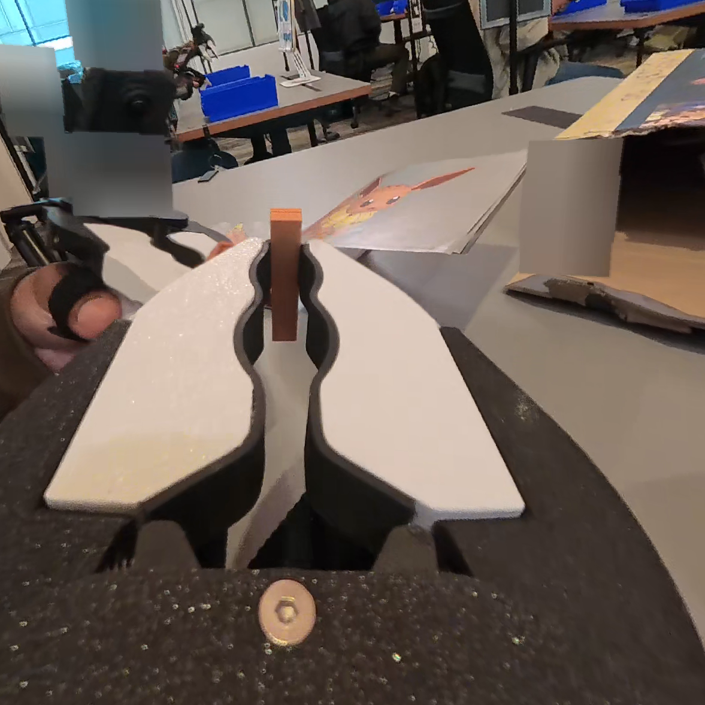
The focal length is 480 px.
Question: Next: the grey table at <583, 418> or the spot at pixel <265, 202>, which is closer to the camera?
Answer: The grey table at <583, 418>

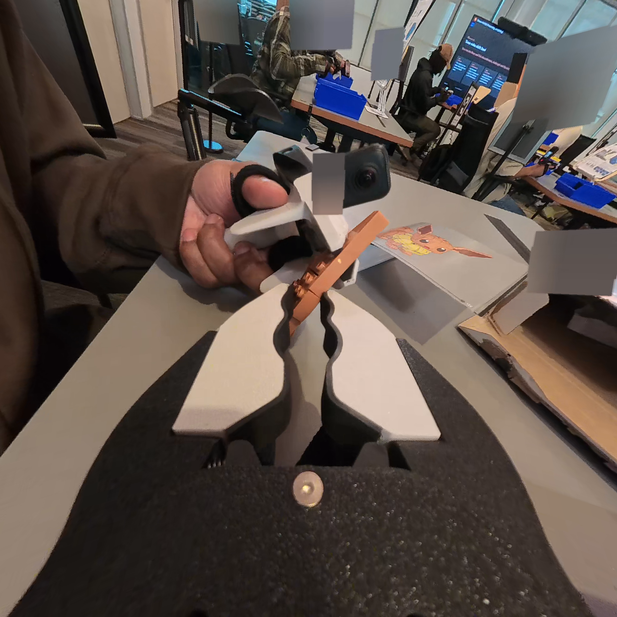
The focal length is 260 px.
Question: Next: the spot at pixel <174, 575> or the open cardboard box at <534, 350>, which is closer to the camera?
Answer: The spot at pixel <174, 575>

